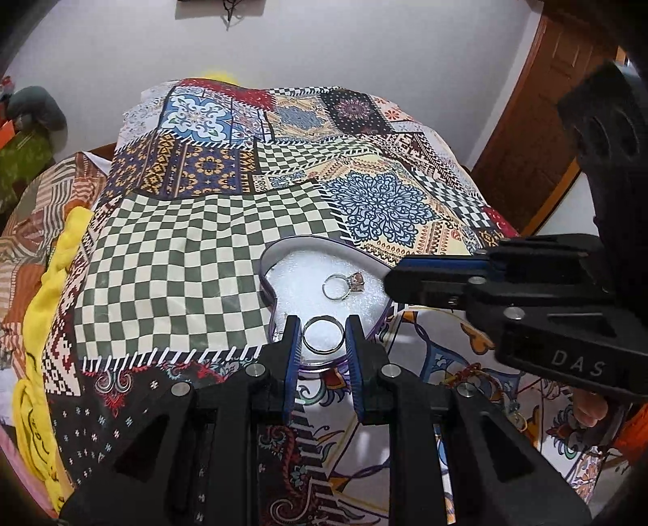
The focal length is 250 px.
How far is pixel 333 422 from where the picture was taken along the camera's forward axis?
0.442ft

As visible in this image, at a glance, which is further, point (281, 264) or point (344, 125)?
point (344, 125)

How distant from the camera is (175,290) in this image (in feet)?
0.55

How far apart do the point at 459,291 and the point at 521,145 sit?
206.2 cm

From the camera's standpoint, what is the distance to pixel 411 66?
3.522 feet

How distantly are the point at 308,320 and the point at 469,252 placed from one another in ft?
0.59

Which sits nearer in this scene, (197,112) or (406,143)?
(197,112)

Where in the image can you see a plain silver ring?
[323,334]

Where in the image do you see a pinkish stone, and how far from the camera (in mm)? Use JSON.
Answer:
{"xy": [357, 282], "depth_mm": 179}

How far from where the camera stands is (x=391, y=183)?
0.987 feet

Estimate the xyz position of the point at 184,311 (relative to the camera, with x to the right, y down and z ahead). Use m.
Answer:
(-0.105, 0.038, 0.162)

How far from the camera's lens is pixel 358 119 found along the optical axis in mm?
563

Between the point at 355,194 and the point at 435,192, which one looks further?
the point at 435,192

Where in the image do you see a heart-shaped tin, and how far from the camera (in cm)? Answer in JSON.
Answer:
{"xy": [280, 251], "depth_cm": 18.9}

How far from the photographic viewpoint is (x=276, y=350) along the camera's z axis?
9.1cm

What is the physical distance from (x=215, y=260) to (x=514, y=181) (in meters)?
2.05

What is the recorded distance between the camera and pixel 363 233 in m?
0.24

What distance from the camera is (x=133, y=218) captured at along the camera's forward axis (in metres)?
0.20

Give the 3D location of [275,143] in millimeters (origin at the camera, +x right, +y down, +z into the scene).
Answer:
(-89, -209, 403)

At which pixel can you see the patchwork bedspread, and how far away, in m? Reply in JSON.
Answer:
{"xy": [170, 259], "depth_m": 0.179}
